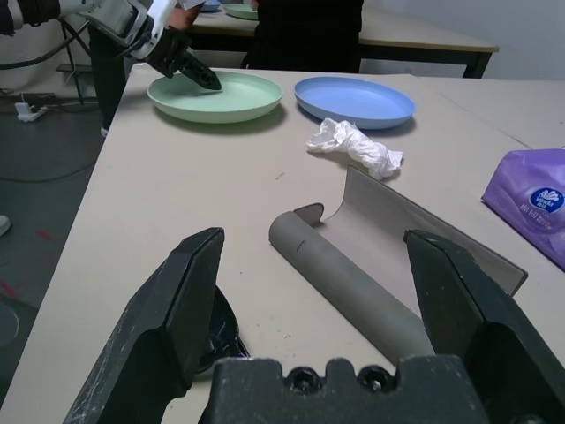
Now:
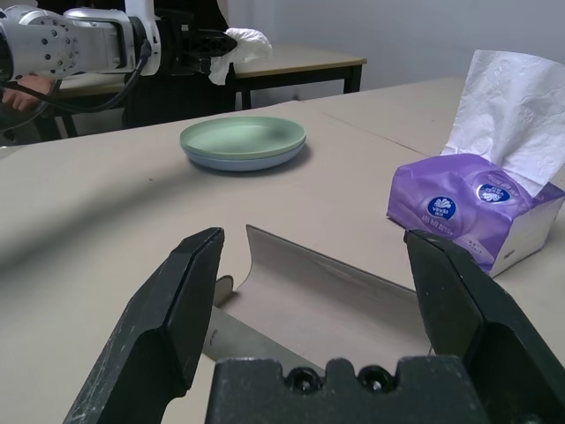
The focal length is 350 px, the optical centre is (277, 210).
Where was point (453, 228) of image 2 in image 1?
[553, 222]
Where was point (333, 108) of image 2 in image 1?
[449, 89]
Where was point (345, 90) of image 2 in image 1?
[465, 75]
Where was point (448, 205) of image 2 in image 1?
[556, 198]
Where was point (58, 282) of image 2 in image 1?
[179, 176]
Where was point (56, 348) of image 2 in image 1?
[174, 222]
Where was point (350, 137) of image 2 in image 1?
[461, 120]
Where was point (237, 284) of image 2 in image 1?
[325, 216]
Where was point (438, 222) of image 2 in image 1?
[538, 213]
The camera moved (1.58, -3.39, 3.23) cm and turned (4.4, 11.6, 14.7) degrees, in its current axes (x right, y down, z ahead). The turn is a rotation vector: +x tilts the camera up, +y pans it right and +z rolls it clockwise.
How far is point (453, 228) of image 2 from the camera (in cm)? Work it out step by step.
Match in image 1: (553, 222)
Lens distortion: small
With the camera's turn undone = (553, 222) rotated by (-4.4, -11.6, -14.7) degrees = (451, 192)
Shift in y = 192 − 228 = -36 px
Pixels from centre = 192 − 210 = -18 px
Depth = (focal length × move down − pixels from centre × move ahead) / shift = (350 × (-3.39) − (-18) × 3.23) / (-36) = (-1186.5 − (-58.14)) / (-36) = -1128.36 / (-36) = 31.3 cm
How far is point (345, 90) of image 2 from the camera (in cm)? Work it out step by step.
Match in image 1: (465, 75)
Lens distortion: small
With the camera's turn undone = (465, 75) rotated by (-4.4, -11.6, -14.7) degrees = (346, 83)
Shift in y = 83 − 90 = -7 px, too small to triangulate
Depth ≈ 144.6 cm
